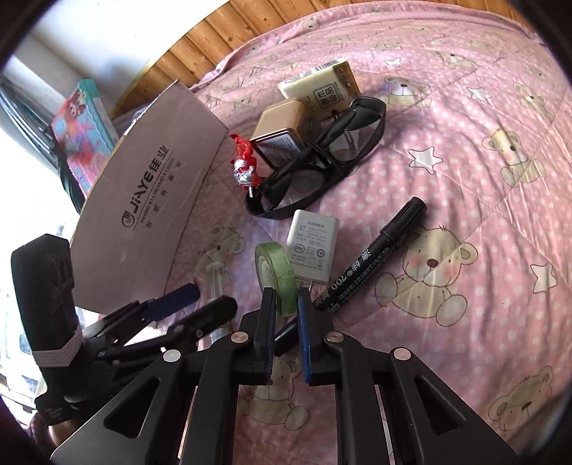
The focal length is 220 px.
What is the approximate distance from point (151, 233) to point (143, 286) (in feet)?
0.20

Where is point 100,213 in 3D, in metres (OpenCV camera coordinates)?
(-0.184, -0.024, 0.164)

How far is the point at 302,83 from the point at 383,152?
0.341 ft

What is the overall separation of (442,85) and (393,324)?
242 mm

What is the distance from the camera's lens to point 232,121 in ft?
1.05

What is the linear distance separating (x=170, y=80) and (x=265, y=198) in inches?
31.02

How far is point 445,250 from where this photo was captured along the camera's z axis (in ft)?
0.35

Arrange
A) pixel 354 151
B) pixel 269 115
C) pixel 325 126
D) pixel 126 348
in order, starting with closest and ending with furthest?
pixel 126 348 → pixel 354 151 → pixel 269 115 → pixel 325 126

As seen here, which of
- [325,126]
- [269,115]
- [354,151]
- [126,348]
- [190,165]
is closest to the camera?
[126,348]

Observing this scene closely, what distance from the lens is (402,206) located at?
5.23 inches

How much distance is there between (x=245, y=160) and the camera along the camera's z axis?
6.56 inches

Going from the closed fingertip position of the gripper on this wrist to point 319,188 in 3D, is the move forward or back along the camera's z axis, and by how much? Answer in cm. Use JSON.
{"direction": "forward", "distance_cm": 4.0}

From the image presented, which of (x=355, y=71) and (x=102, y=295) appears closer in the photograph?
(x=102, y=295)

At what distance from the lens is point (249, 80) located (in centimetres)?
37.8

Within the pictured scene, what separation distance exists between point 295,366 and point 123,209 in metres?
0.22

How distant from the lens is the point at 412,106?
0.16 m

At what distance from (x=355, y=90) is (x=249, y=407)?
0.29 m

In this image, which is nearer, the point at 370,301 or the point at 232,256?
the point at 370,301

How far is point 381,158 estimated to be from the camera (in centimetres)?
15.5

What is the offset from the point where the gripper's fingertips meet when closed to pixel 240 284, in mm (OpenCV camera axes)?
(-37, 3, 46)

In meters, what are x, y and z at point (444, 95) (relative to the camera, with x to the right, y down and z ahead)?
(0.163, -0.144, 0.142)

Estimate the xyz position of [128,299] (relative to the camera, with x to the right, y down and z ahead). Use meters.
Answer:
(-0.168, 0.068, 0.189)

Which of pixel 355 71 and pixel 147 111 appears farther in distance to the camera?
pixel 355 71

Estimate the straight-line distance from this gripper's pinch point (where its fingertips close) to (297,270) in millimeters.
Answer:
18

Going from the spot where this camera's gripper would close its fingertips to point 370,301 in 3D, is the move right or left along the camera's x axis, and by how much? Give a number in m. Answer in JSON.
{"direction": "right", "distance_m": 0.051}

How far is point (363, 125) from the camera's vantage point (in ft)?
0.50

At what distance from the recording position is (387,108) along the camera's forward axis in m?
0.17
